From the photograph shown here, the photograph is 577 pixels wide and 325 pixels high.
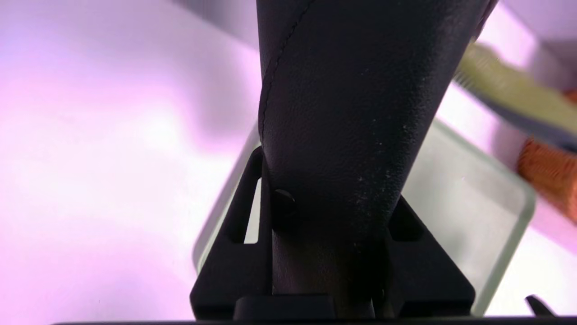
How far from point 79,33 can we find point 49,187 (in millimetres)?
127

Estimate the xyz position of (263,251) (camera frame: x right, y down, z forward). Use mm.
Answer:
(-6, 23, 76)

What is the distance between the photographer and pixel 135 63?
0.246 meters

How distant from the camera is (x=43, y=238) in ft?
0.785

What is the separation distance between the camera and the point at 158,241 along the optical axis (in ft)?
0.877

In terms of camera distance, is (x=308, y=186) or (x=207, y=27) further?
(x=207, y=27)

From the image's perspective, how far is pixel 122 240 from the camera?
0.258m

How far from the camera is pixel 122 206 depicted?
25.5cm

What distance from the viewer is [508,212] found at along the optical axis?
0.401 metres

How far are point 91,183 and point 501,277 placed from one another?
20.61 inches

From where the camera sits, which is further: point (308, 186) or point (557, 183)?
point (557, 183)

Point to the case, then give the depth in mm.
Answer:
(351, 113), 68 mm

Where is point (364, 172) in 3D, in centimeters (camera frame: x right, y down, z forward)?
(1.9, 0.2, 7.3)

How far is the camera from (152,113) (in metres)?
0.254

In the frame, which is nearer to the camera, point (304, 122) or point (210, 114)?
point (304, 122)

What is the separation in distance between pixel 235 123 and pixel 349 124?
0.219 meters

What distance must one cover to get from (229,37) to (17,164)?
7.98 inches

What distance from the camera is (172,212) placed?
0.880ft
